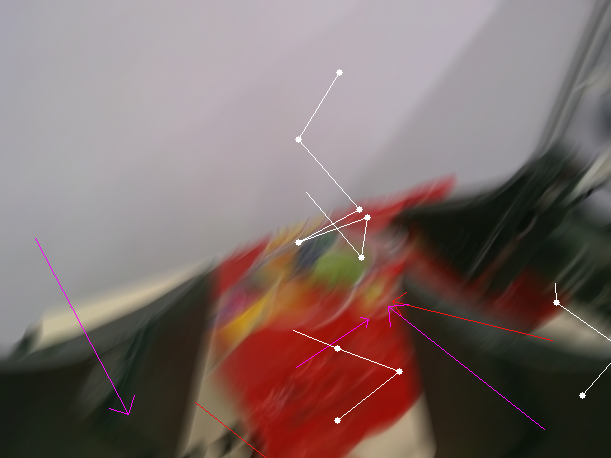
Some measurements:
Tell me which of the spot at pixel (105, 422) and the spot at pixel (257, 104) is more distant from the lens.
Checking the spot at pixel (105, 422) against the spot at pixel (257, 104), the farther from the camera turns out to be the spot at pixel (257, 104).

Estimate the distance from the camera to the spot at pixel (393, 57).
The camera is separated from the spot at pixel (393, 57) by 49.6 cm.

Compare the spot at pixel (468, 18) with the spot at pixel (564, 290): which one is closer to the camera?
Looking at the spot at pixel (468, 18) and the spot at pixel (564, 290), what sits nearer the lens is the spot at pixel (564, 290).

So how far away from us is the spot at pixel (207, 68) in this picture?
Measured from the camera, the spot at pixel (207, 68) is 40.6 cm away.

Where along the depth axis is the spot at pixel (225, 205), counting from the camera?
The scene depth at the spot at pixel (225, 205) is 50.8 cm.

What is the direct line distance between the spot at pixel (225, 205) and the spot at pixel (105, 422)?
The distance from the spot at pixel (225, 205) to the spot at pixel (105, 422) is 45.0 cm.

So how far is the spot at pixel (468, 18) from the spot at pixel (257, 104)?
Between the spot at pixel (468, 18) and the spot at pixel (257, 104), the distance is 32.3 cm.

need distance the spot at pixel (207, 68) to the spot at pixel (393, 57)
The spot at pixel (207, 68) and the spot at pixel (393, 57) sit about 24.7 cm from each other.

